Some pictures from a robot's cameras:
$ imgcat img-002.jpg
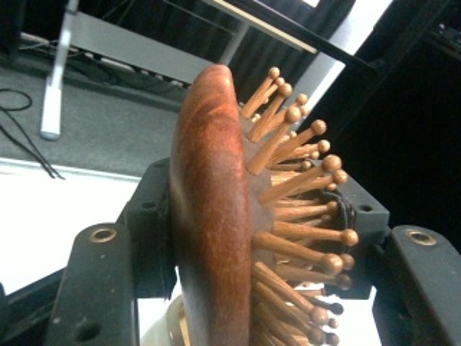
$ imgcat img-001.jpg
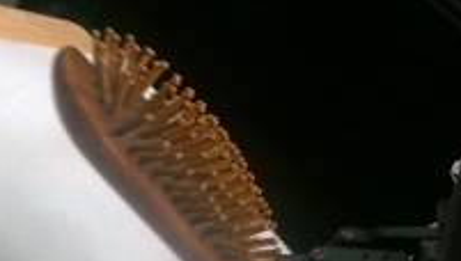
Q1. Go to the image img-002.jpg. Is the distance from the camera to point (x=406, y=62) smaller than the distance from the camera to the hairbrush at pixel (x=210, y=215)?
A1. No

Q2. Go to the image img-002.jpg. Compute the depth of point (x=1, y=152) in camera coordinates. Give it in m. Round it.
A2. Maybe 1.1 meters.

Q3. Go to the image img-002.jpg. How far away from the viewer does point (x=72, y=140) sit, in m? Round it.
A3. It's roughly 1.3 meters from the lens.

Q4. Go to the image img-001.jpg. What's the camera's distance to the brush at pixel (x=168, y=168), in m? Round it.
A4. The depth is 0.2 meters.

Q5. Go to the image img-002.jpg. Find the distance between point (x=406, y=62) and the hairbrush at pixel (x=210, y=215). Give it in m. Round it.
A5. About 1.4 meters, straight-line.

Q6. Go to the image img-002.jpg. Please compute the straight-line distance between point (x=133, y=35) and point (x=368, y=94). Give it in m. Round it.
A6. Around 1.1 meters.

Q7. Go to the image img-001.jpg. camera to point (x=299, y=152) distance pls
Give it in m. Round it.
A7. That's 1.3 meters.

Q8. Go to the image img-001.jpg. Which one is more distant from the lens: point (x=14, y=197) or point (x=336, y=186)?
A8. Probably point (x=336, y=186).

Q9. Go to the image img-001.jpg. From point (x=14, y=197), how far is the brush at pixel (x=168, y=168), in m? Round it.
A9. Around 0.2 meters, point to point.

